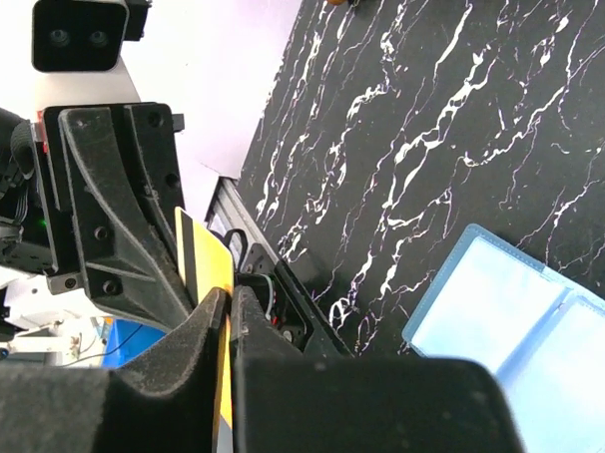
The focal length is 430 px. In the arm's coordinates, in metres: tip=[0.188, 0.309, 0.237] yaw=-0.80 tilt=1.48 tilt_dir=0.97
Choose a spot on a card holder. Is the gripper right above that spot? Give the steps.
Card holder: pixel (581, 364)
Going straight down, the gripper lands at: (582, 350)
Offset right in the image ≈ -0.003 m
Offset up in the image ≈ -0.007 m
Image right, in the arm's axes = (cos(yaw), sin(yaw)) = (cos(-0.80), sin(-0.80)) = (0.697, -0.717)
Image up, in the arm's axes = (-sin(yaw), cos(yaw)) = (0.717, 0.697)
Move = offset right × image right + offset up × image up = -0.003 × (0.697, -0.717) + (-0.007) × (0.717, 0.697) = (-0.007, -0.003) m
New position = tip + move = (0.188, 0.309) + (-0.007, -0.003) = (0.181, 0.306) m
Length of the move = √((-0.007)² + (-0.003)²) = 0.008 m
Lined up (within 0.02 m)? 0.008 < 0.02, so yes
